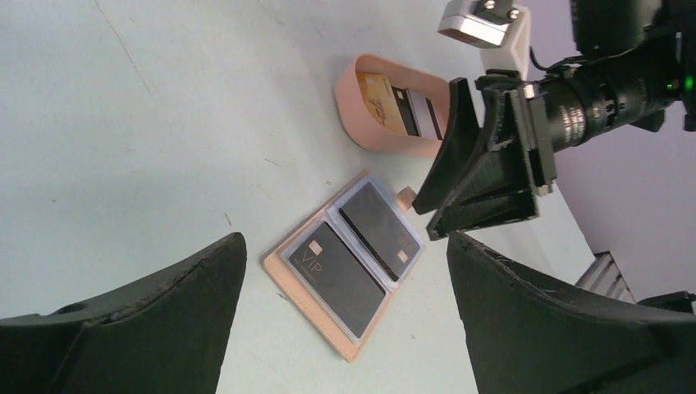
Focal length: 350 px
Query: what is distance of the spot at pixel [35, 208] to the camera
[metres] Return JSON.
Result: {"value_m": 0.197}
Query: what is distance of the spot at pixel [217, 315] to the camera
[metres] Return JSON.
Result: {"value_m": 0.115}
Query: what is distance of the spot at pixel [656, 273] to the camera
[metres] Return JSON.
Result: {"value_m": 0.641}
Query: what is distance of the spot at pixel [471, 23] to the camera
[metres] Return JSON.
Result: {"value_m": 0.239}
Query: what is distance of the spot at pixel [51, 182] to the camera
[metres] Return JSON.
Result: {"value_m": 0.206}
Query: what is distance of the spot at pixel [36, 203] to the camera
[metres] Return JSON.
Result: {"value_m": 0.198}
